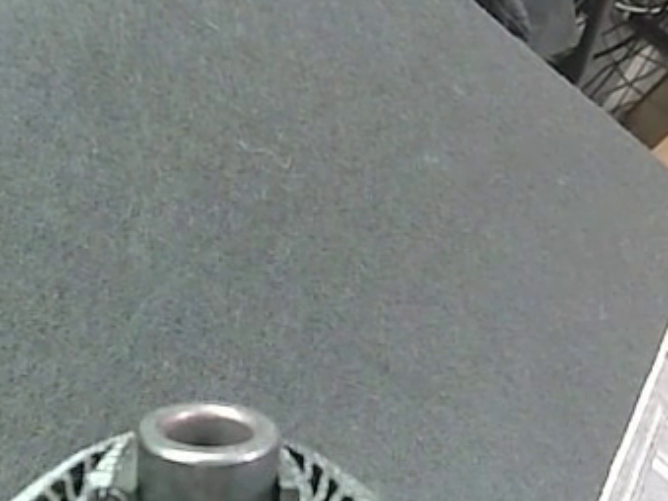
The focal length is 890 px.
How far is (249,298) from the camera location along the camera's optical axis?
0.288 metres

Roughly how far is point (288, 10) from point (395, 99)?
0.188 ft

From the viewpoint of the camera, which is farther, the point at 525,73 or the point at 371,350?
the point at 525,73

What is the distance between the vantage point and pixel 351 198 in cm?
33.5

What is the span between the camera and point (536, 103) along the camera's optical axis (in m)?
0.424

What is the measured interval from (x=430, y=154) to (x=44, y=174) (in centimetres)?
16.0

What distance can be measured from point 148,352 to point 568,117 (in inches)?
9.86

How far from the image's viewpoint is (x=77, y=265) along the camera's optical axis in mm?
264

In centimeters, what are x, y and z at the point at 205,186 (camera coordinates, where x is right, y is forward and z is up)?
(-4.4, 30.5, 2.2)

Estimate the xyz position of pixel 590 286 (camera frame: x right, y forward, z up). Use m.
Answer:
(0.101, 0.371, -0.015)

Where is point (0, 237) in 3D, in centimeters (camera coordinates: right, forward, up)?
(-9.8, 25.6, 0.4)

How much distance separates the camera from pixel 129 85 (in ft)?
1.028

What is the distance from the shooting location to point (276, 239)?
0.307 metres

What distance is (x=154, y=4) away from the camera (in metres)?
0.342

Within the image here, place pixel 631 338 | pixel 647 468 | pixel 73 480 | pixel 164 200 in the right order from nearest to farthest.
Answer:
pixel 73 480, pixel 164 200, pixel 631 338, pixel 647 468

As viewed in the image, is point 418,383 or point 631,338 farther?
point 631,338

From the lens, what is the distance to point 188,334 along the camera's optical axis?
270mm

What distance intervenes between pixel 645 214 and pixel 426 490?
19.4 cm

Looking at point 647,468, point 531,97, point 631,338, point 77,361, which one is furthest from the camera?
point 647,468

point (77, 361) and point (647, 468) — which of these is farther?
point (647, 468)

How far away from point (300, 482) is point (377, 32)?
12.02 inches

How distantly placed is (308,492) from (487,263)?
0.796 feet

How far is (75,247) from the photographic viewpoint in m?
0.267
